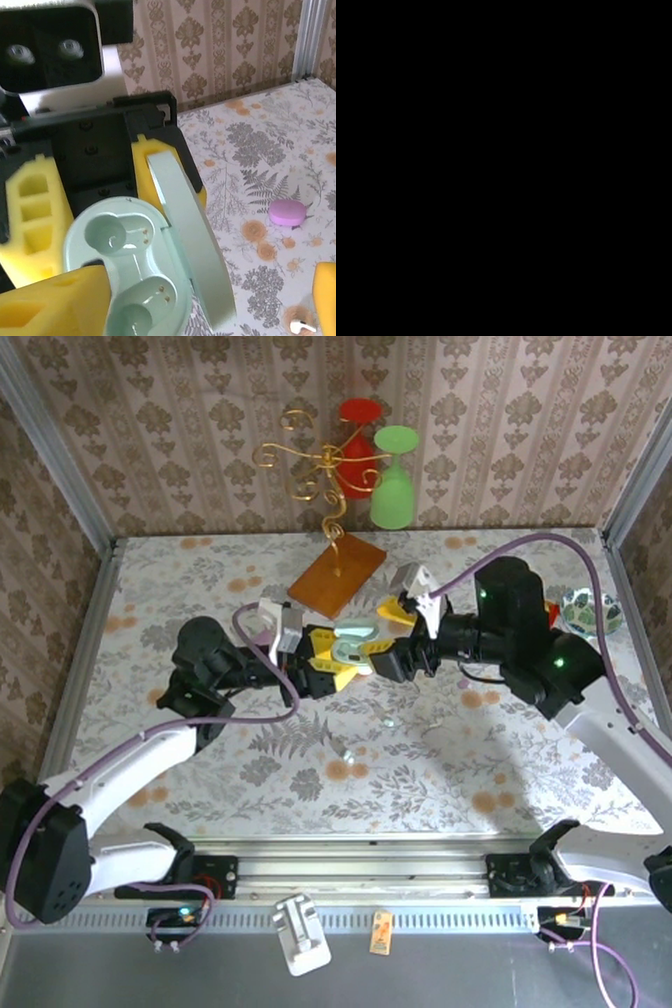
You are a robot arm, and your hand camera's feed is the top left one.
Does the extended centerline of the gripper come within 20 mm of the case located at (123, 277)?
nope
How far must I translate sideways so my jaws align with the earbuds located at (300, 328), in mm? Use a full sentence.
To line the gripper up with the earbuds located at (300, 328), it needs to move 119 mm right.
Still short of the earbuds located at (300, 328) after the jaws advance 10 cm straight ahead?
yep
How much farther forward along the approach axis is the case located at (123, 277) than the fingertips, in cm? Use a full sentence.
Ignoring sideways offset, the case located at (123, 277) is ahead of the fingertips along the gripper's pointing direction by 1.1 cm.
